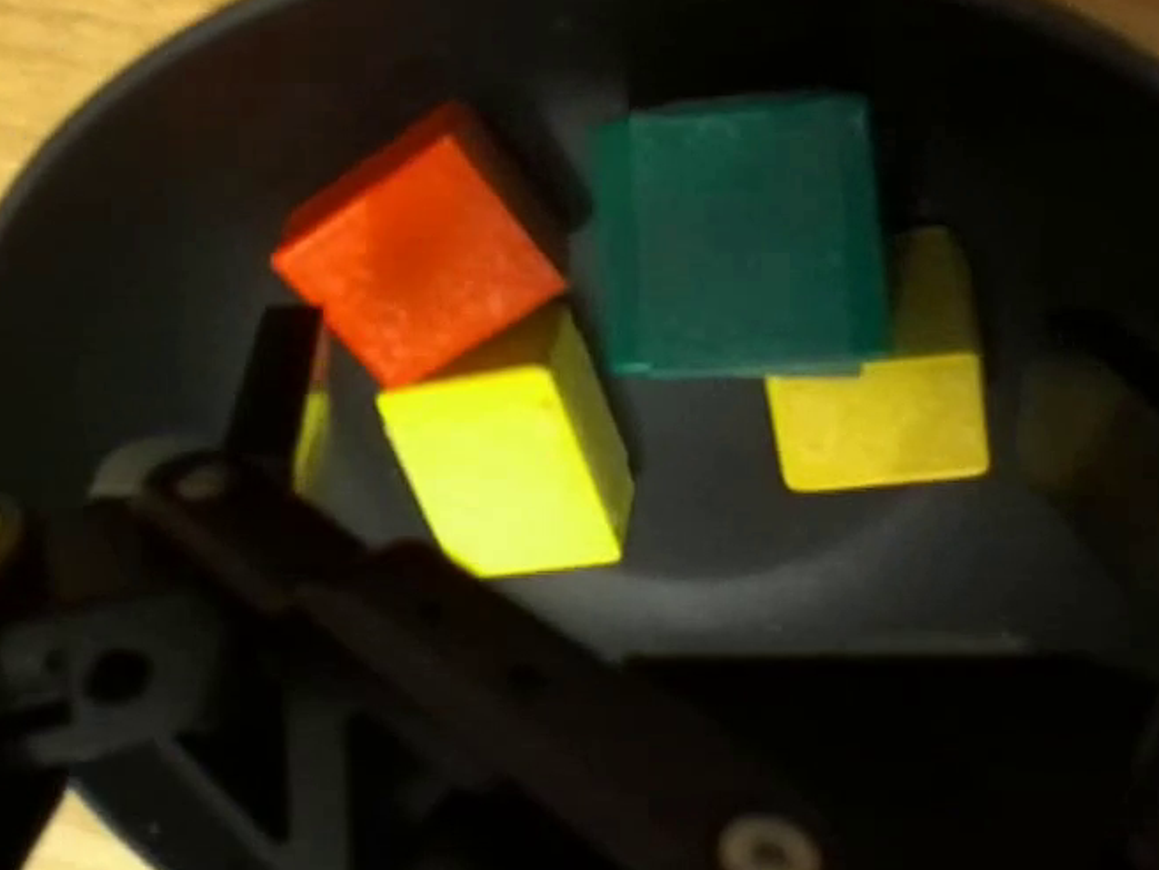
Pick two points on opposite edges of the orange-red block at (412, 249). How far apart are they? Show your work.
Physical span ≈ 2.9 cm
Endpoints: (356, 169), (479, 345)
Span in pixels = √((479 − 356)² + (345 − 169)²) = 215 px
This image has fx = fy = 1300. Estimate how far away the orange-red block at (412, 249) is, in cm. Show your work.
Depth = focal length × physical span / span in pixels = 1300 × 2.9 / 215 = 17.5 cm
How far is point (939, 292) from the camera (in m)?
0.17
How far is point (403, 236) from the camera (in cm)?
17.1
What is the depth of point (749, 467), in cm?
20.5
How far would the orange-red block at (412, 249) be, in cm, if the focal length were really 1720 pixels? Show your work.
Depth = focal length × physical span / span in pixels = 1720 × 2.9 / 215 = 23.2 cm
